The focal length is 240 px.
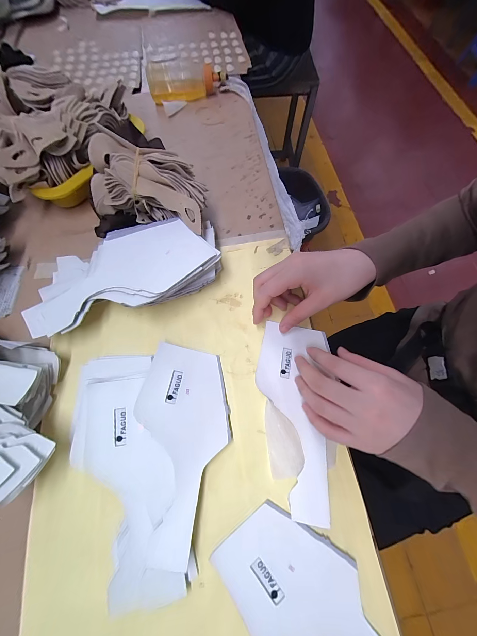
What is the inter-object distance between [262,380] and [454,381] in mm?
248

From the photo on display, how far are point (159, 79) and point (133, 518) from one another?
2.085ft

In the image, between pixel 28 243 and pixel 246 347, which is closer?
pixel 246 347

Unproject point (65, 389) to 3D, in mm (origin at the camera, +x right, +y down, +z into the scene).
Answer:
(-195, 80, 271)

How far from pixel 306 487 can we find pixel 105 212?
39.4 cm

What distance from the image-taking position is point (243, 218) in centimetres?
35.4

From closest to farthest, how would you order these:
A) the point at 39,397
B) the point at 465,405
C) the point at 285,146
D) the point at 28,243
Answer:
the point at 39,397 → the point at 465,405 → the point at 28,243 → the point at 285,146

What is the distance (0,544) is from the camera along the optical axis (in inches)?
8.93

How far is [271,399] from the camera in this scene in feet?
0.863

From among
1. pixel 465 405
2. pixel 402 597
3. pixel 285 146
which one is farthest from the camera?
pixel 285 146

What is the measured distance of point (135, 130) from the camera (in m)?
0.329

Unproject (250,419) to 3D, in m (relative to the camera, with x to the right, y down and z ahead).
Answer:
(0.013, 0.112, 0.265)

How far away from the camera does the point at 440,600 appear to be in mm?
742

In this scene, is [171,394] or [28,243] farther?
[28,243]

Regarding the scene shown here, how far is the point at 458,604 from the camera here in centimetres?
73.4

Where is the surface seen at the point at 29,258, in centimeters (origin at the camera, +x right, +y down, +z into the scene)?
(-28.4, -8.1, 32.7)

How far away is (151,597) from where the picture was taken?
0.657ft

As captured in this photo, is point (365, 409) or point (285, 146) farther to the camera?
point (285, 146)

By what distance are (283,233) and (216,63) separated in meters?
0.517

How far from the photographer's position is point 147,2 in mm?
676

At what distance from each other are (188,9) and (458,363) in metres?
1.046

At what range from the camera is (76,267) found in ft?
0.986

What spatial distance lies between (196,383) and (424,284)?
1.560 ft
